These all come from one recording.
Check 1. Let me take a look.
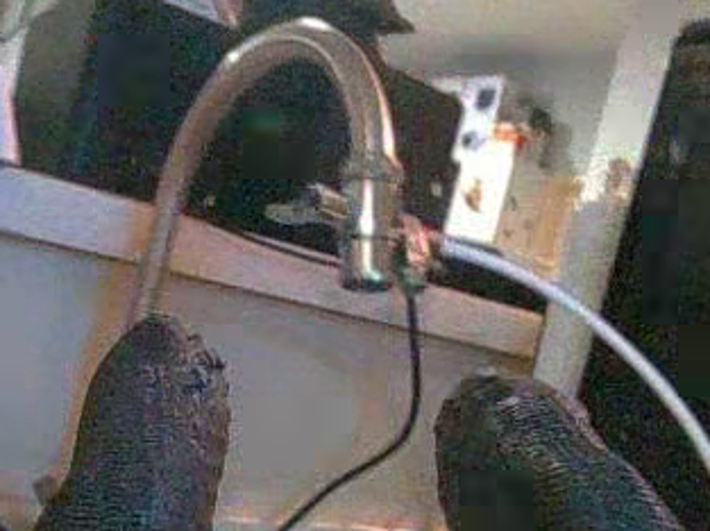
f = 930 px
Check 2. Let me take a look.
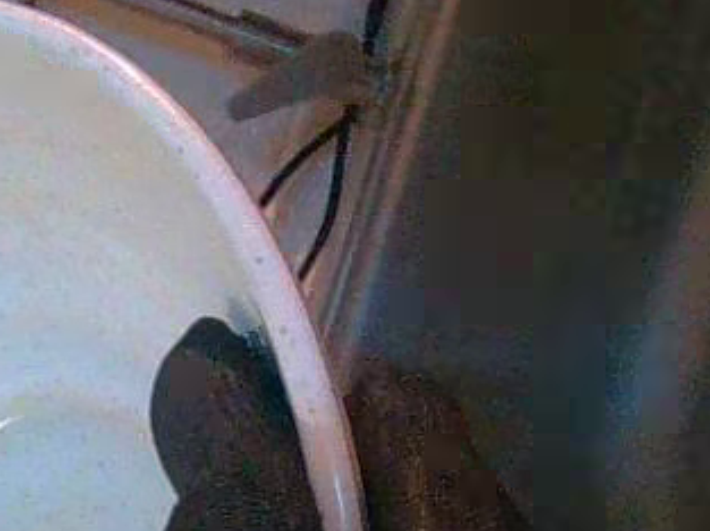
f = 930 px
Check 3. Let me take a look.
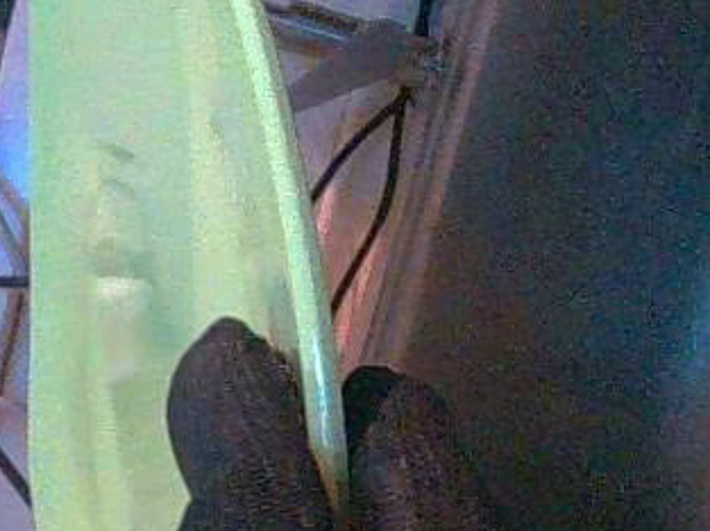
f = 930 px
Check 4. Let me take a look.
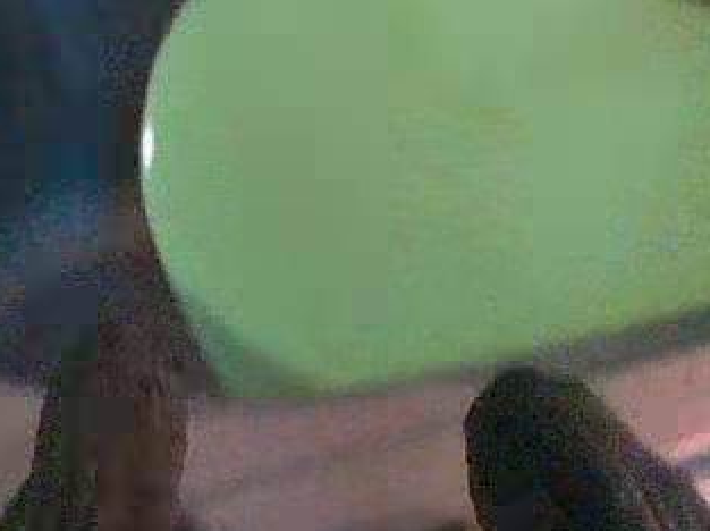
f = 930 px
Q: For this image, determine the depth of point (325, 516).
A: approximately 5.0 inches
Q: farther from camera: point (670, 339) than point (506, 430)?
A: yes
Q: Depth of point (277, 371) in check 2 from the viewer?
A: approximately 3.2 inches
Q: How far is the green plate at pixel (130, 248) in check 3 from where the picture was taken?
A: approximately 7.3 inches
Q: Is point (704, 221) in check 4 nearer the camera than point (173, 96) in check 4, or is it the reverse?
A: point (704, 221) in check 4
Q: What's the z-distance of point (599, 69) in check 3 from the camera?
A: approximately 19.1 inches
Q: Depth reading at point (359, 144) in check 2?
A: approximately 20.8 inches
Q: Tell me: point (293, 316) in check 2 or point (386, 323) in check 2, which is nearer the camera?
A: point (293, 316) in check 2
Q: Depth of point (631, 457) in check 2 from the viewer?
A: approximately 17.7 inches
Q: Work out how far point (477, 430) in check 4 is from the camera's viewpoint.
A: approximately 4.0 inches
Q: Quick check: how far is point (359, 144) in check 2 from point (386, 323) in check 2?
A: approximately 4.7 inches
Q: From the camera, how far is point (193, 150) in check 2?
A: approximately 3.4 inches
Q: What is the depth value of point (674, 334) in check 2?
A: approximately 18.6 inches
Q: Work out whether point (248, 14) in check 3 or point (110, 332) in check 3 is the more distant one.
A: point (110, 332) in check 3
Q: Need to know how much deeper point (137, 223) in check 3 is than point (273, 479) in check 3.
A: approximately 4.3 inches
